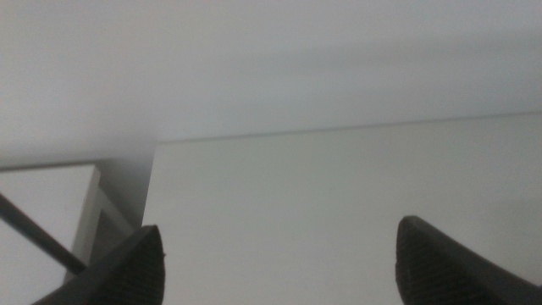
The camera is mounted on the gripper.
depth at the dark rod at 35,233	419 mm
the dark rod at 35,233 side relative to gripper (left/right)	left
